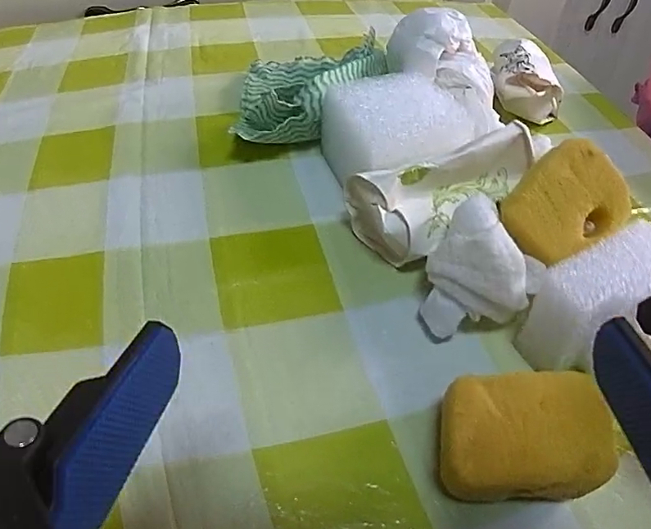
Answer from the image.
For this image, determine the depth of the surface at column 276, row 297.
24.0 centimeters

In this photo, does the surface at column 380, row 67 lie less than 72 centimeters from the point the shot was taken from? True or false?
true

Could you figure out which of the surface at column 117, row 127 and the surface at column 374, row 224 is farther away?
the surface at column 117, row 127

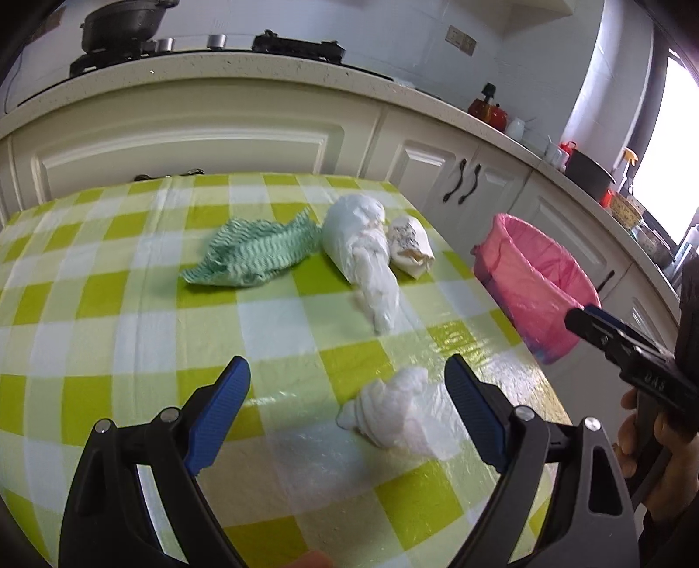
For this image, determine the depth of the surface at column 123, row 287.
18.9 centimeters

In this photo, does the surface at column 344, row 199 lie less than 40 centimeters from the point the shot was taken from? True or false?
true

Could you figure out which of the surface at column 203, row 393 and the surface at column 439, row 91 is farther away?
the surface at column 439, row 91

